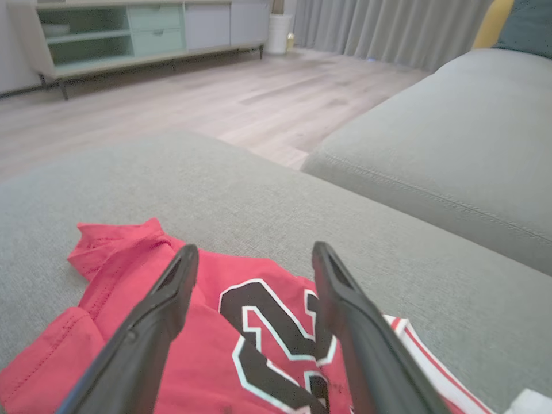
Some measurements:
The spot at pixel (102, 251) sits 21.6 cm from the camera.
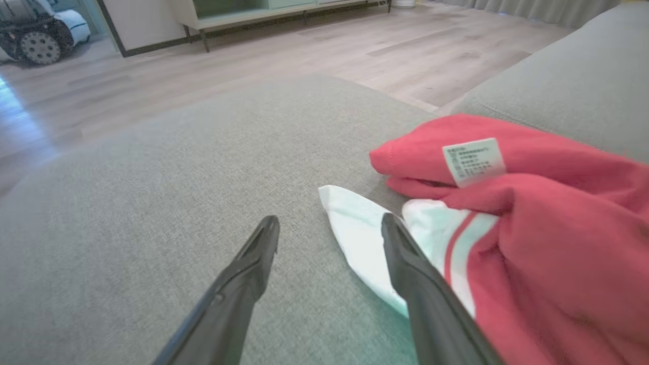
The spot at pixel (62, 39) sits 180.1 cm from the camera.
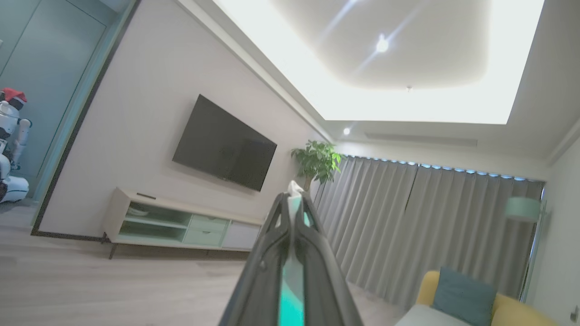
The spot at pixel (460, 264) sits 273.5 cm from the camera.
